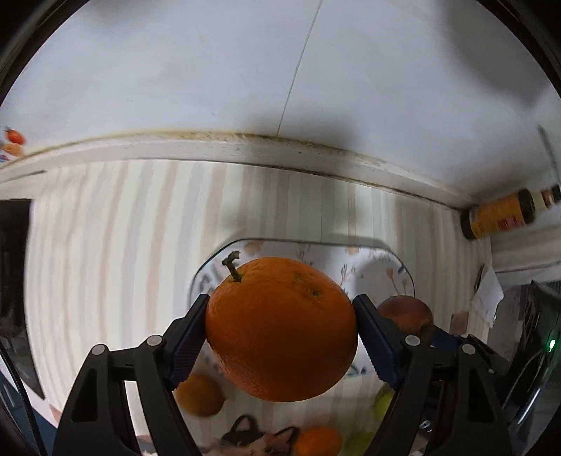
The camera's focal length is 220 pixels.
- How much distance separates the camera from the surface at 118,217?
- 21.4 cm
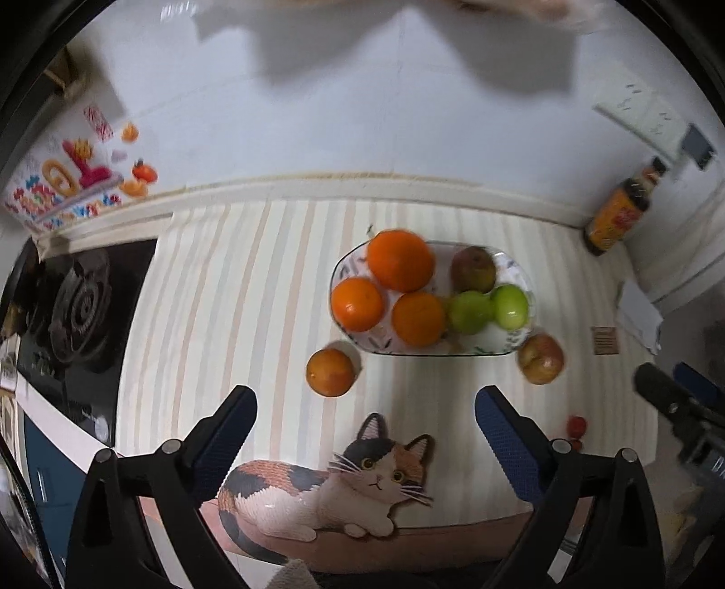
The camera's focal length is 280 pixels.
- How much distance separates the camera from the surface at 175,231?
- 41.4 cm
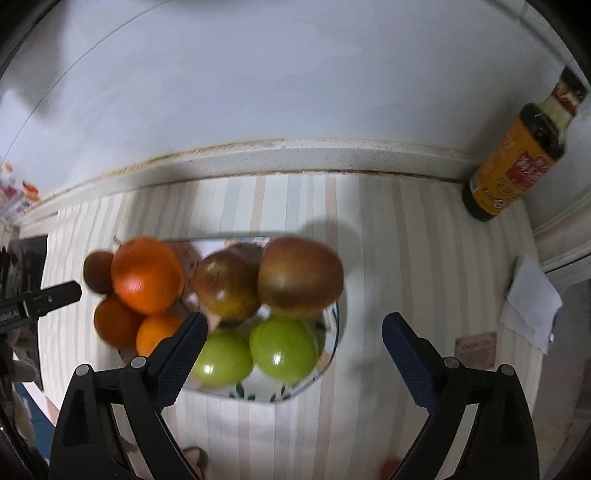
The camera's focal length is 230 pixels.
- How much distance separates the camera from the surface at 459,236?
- 22.5 cm
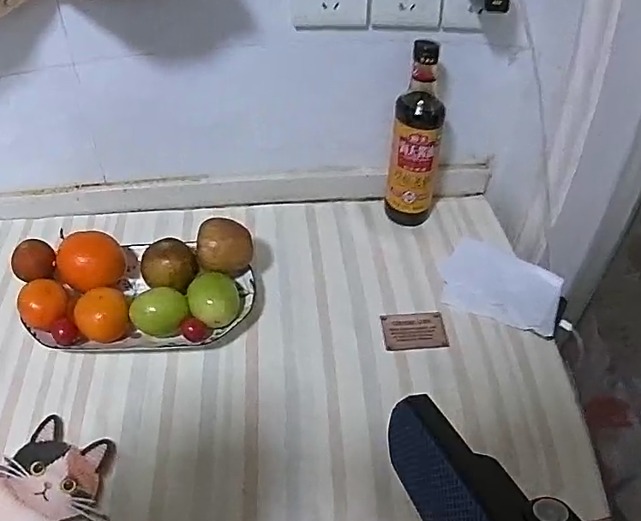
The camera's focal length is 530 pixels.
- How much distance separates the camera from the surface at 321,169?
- 71.1 cm
